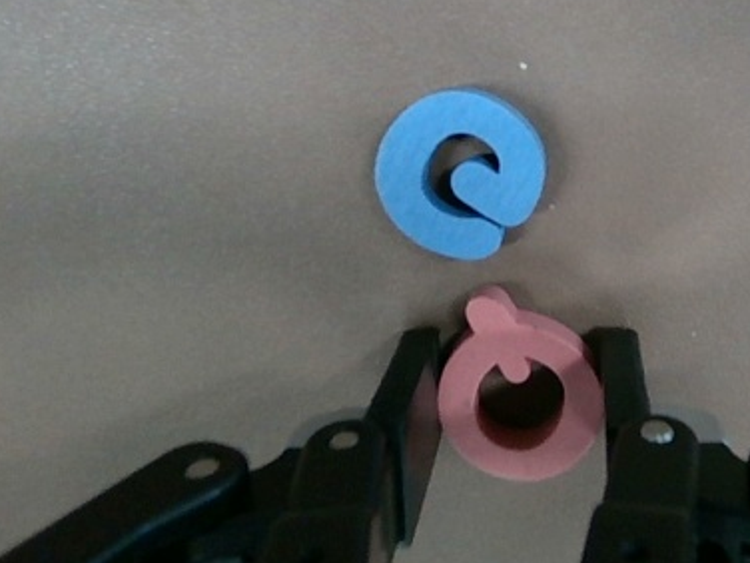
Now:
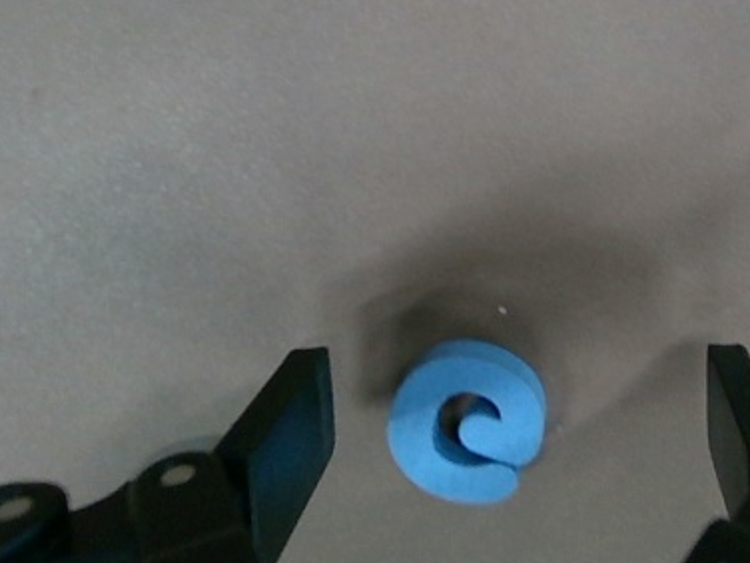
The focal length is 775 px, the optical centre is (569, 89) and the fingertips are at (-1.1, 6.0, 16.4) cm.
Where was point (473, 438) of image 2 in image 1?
[466, 184]
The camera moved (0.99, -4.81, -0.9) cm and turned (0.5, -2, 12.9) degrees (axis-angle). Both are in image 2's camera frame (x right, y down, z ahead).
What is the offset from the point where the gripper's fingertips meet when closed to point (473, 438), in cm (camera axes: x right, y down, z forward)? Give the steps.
Same point in image 1: (466, 184)
Lens distortion: small
With the camera's turn undone = (466, 184) rotated by (-0.5, 2, -12.9) degrees = (518, 208)
Parallax in y = 208 − 438 = -230 px
Pixels from centre = 208 − 89 = 119 px
Depth = (focal length × move down − pixels from centre × move ahead) / parallax = (775 × (-4.81) − 119 × (-0.9)) / (-230) = (-3727.75 − (-107.1)) / (-230) = -3620.65 / (-230) = 15.7 cm
Right of the camera = (x − centre x) × depth / focal length = (473 − 569) × 15.7 / 775 = -1.9 cm
Down from the camera = (y − centre y) × depth / focal length = (438 − 89) × 15.7 / 775 = 7.1 cm
From the fingertips = (right, down, depth) − fingertips = (-1.9, 7.1, 15.7) − (-1.1, 6.0, 16.4) = (-0.8, 1.1, -0.7) cm
Between the fingers? maybe
